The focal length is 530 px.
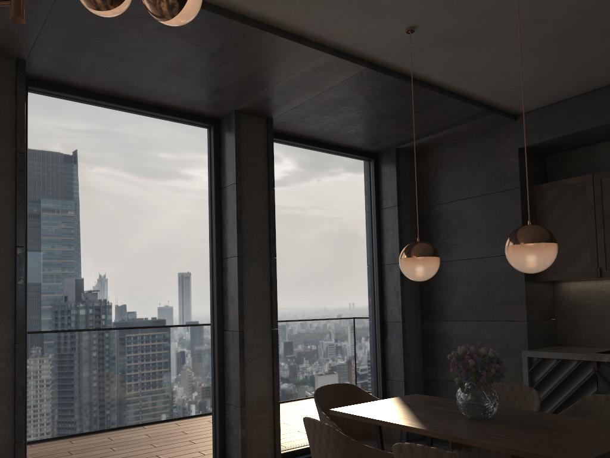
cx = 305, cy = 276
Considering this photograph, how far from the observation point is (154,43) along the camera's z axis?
3212mm

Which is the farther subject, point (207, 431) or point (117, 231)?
point (207, 431)

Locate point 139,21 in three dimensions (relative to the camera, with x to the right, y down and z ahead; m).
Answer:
(-0.93, -1.44, 2.96)

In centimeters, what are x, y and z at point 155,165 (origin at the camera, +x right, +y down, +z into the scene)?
(-118, -89, 418)

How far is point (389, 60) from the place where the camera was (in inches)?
142

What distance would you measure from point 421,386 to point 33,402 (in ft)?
12.0

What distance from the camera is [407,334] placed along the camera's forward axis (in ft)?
17.9

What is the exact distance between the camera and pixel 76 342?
147 inches

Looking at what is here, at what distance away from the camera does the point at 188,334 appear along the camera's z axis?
4.26 meters

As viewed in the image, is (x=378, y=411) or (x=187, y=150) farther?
(x=187, y=150)

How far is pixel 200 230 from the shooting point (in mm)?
4377

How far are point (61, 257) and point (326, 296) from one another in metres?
2.44

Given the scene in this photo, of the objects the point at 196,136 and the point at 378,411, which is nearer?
the point at 378,411

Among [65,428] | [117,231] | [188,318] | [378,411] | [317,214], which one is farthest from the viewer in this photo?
[317,214]

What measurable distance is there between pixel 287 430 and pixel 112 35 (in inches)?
135

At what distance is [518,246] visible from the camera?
250 cm

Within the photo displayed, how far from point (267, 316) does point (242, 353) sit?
393mm

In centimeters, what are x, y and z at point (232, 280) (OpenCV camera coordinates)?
(-59, 3, 429)

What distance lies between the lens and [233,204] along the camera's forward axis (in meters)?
4.29

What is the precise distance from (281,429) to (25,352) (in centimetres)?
224

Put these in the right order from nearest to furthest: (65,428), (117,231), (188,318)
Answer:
1. (65,428)
2. (117,231)
3. (188,318)

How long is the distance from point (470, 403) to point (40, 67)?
340 cm

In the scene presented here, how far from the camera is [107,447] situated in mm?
3815
